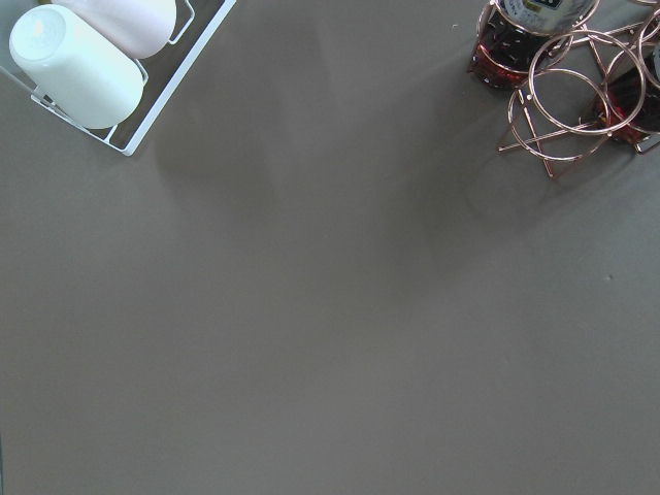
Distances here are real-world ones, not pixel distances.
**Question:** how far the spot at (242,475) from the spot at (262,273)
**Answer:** about 0.187 metres

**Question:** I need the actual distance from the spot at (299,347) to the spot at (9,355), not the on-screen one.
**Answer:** about 0.294 metres

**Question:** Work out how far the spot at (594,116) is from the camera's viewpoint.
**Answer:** about 0.470 metres

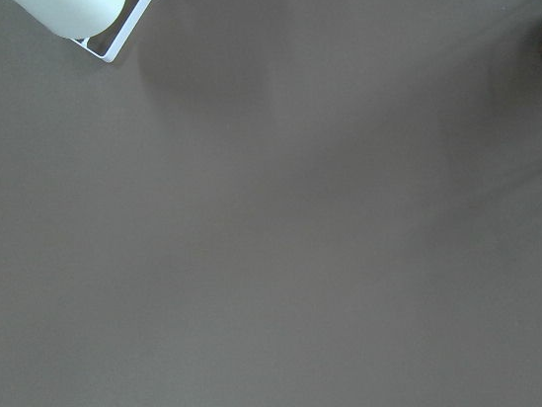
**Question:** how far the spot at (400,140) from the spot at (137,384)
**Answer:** about 0.324 metres

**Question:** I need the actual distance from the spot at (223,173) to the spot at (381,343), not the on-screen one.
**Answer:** about 0.204 metres

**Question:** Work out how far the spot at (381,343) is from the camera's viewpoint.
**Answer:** about 0.398 metres

